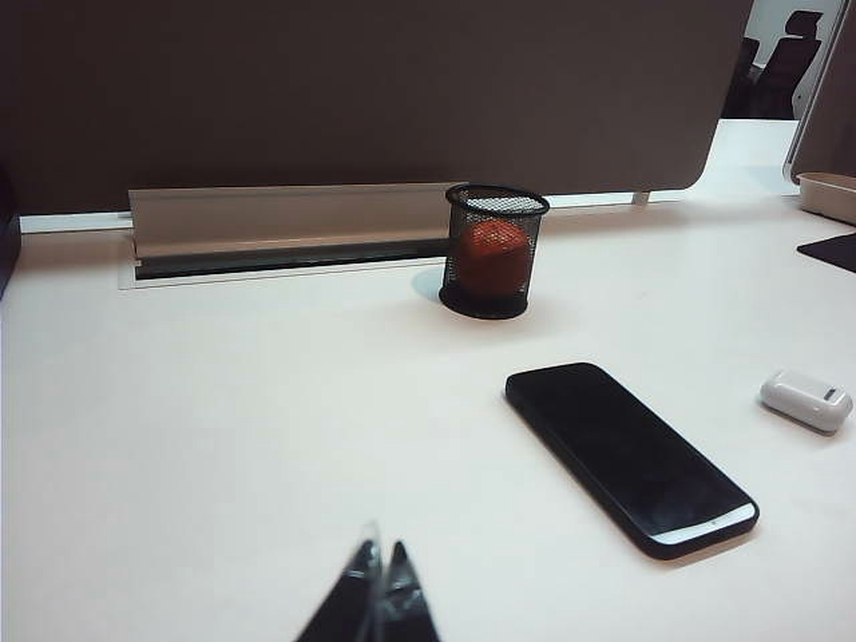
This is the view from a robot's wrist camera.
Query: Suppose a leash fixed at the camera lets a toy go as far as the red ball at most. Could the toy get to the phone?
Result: yes
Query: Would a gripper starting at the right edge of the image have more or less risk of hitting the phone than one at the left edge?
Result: more
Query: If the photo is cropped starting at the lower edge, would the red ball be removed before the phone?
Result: no
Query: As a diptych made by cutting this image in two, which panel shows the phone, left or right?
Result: right
